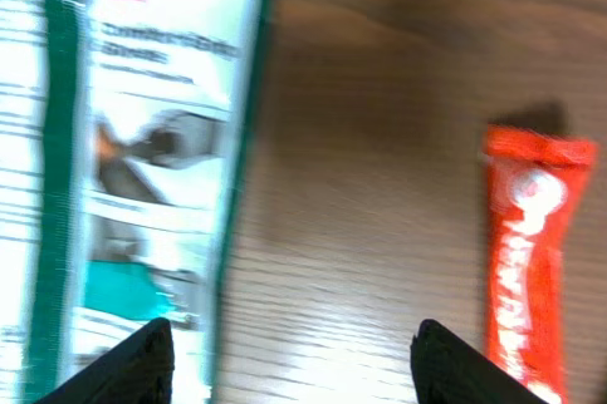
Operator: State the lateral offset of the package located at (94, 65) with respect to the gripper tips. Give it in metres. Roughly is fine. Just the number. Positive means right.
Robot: -0.08
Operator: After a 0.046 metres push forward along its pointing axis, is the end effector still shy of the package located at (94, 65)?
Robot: yes
